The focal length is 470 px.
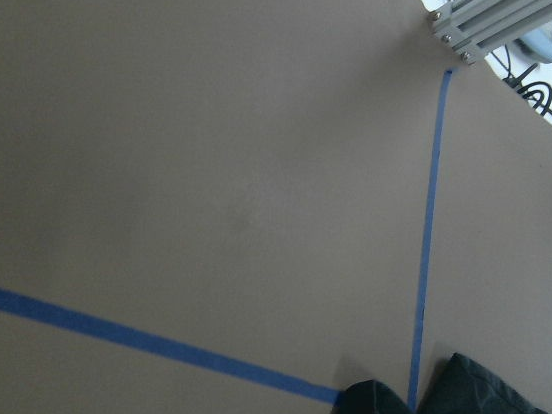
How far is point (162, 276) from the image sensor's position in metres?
0.270

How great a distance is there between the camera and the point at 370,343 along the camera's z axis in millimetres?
344

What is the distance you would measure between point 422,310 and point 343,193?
0.391 ft

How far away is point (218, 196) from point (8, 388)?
15.0 cm

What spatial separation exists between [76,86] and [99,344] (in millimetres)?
143

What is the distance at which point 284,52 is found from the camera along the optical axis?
1.188ft

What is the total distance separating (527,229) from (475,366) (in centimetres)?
18.2

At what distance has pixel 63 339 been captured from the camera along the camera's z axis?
23.6 centimetres

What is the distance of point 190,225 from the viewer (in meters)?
0.287

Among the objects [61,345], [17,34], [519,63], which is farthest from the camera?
[519,63]

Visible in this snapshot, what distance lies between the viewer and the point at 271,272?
310 millimetres

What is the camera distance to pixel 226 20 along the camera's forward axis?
337 mm

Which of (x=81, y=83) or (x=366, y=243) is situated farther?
(x=366, y=243)

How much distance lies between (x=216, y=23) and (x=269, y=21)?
0.049 m

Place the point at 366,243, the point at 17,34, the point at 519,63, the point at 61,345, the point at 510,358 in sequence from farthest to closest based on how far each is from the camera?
1. the point at 519,63
2. the point at 510,358
3. the point at 366,243
4. the point at 17,34
5. the point at 61,345

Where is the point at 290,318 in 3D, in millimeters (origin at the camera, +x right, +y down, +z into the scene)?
(10, 74, 310)

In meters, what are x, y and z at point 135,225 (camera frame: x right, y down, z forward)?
(-0.080, 0.011, 0.269)

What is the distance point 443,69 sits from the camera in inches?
18.92

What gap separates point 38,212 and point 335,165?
210 mm

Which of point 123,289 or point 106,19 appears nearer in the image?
point 123,289

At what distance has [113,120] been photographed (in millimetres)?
275

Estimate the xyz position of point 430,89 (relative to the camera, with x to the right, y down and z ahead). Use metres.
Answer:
(0.155, -0.118, 0.461)

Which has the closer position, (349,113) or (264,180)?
(264,180)
